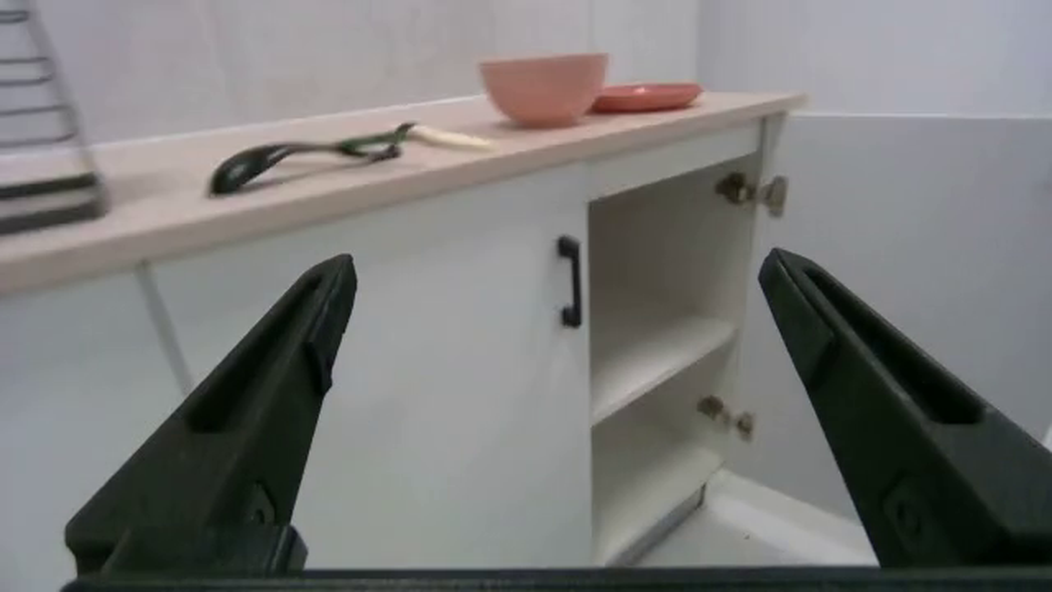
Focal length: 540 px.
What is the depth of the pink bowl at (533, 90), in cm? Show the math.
Real size: about 12.9 cm
Edge pixels: (487, 90), (600, 90)
Apparent size = 600 - 487 = 113 px
Depth = focal length * real size / apparent size = 540 * 12.9 / 113 = 61.6 cm
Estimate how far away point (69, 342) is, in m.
0.331
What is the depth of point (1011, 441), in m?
0.074
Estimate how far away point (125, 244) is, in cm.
32.6
